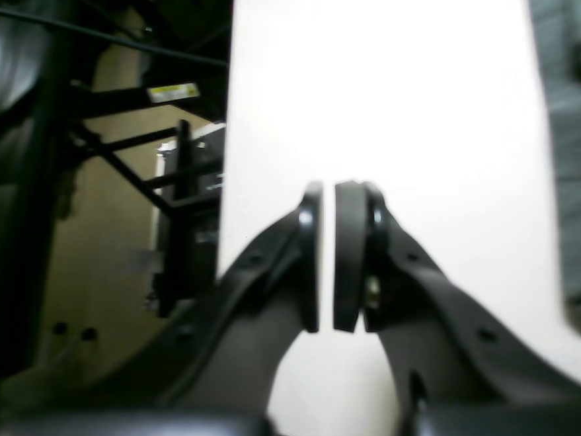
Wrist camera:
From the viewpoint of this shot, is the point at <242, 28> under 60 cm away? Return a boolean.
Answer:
true
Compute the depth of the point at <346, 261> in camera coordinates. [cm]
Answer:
approx. 9.5 cm
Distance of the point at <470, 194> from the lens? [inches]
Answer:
approx. 6.4 in
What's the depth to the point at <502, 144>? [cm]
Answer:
approx. 15.6 cm
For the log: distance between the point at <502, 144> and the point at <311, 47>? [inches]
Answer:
approx. 6.2 in
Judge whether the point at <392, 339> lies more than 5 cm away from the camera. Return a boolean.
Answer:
true
